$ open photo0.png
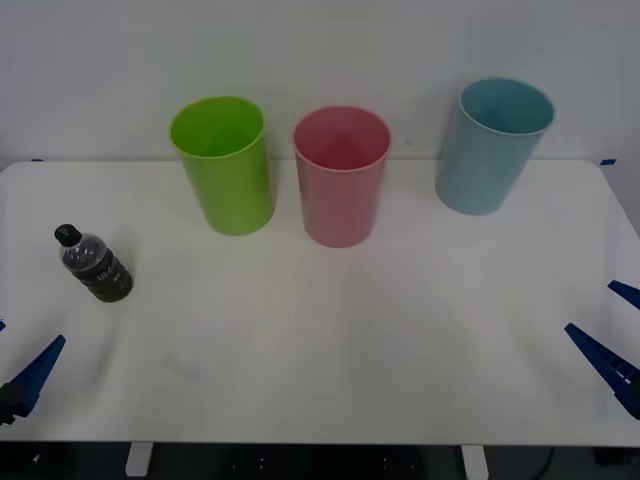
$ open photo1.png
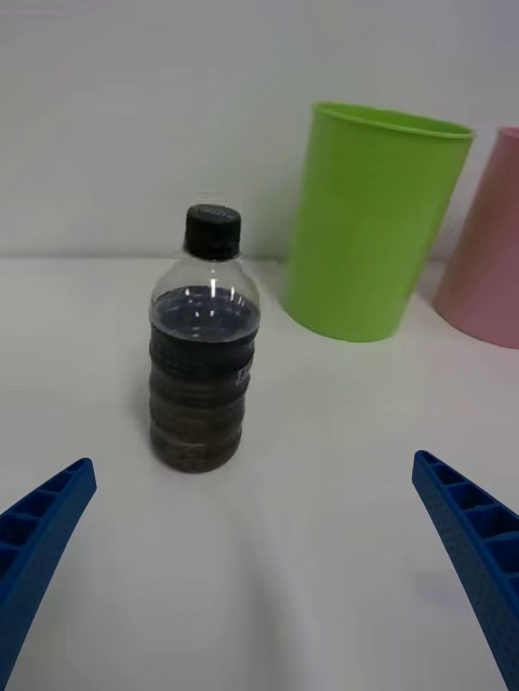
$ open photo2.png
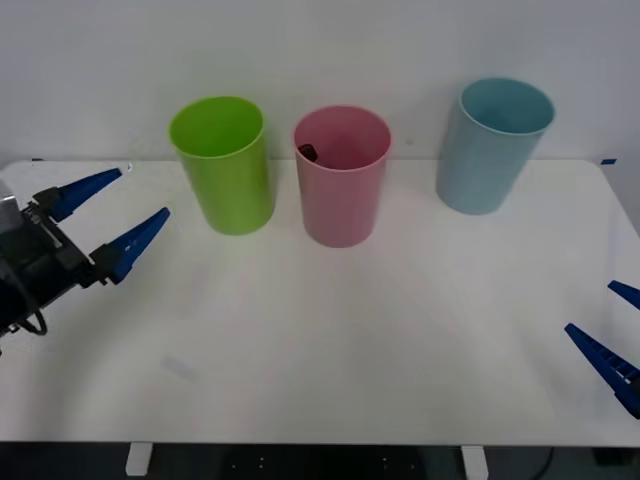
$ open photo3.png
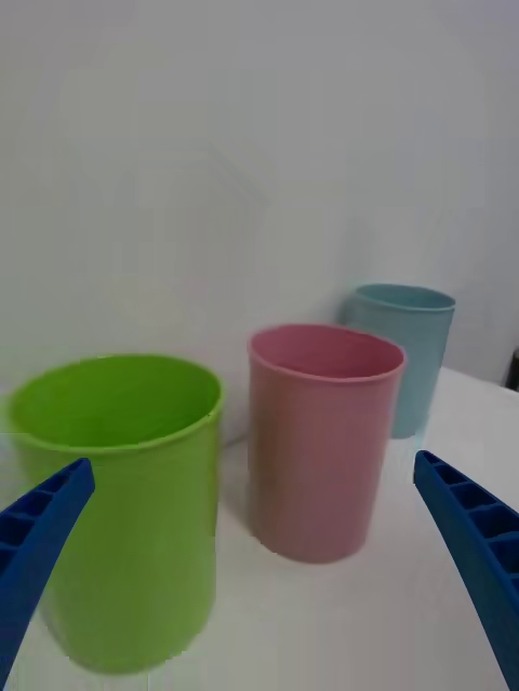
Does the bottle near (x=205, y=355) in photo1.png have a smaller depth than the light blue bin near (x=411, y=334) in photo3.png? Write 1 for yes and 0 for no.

1

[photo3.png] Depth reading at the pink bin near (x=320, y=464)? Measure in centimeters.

40.9

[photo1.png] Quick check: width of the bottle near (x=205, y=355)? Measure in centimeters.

6.4

